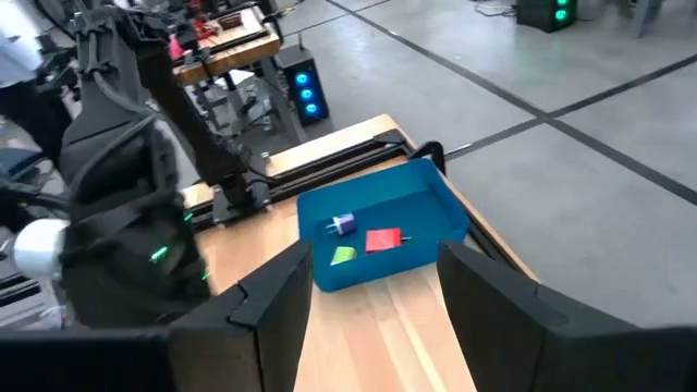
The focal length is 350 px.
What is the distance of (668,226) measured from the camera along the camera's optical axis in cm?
141.0

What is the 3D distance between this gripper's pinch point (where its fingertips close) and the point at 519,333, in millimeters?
49

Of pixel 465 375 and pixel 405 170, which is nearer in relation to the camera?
pixel 465 375

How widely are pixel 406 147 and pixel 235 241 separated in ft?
1.309

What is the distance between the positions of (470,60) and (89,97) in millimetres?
3092

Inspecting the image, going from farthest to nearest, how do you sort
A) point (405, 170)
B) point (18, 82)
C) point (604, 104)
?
1. point (604, 104)
2. point (18, 82)
3. point (405, 170)

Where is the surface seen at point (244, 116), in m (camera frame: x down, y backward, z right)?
(-0.599, -2.720, -0.788)

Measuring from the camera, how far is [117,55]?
33.9 centimetres

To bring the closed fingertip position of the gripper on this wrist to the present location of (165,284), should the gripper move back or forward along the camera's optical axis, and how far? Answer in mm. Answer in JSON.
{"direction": "forward", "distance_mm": 130}

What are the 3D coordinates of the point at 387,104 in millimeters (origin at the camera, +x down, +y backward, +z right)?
(-675, -2692, 306)

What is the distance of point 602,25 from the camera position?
2.851 m

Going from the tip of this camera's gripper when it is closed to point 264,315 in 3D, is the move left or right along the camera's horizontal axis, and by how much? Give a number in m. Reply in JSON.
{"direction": "left", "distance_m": 0.025}

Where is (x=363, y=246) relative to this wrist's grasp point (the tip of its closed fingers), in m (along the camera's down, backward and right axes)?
(0.073, -0.507, 0.018)

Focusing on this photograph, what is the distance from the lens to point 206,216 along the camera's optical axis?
0.741 metres

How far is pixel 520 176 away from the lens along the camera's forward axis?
5.956ft

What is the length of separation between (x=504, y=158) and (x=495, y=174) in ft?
0.462

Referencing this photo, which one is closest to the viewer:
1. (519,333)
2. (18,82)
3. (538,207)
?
(519,333)

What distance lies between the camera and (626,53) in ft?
8.065

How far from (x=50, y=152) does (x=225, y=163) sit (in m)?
2.205

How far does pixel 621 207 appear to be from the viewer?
1.529 m

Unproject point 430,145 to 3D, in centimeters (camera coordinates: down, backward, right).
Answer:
(-9.7, -71.1, 16.8)

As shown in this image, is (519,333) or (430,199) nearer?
(519,333)

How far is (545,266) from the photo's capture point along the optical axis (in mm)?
1408

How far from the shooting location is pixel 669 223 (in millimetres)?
1421

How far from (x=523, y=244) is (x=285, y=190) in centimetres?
118.6

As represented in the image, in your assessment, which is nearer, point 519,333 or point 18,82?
point 519,333

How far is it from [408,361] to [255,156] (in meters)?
0.583
